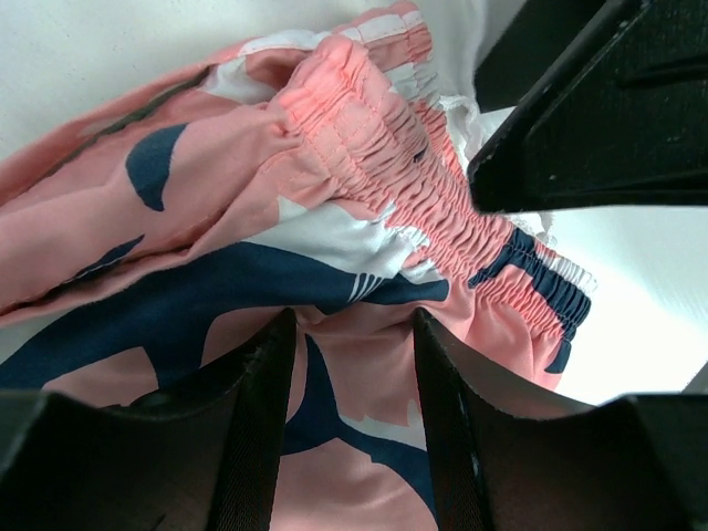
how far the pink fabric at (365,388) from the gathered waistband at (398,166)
~79 millimetres
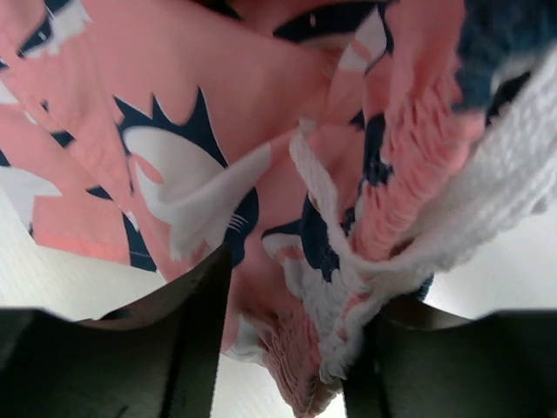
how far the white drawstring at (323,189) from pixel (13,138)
~183 millimetres
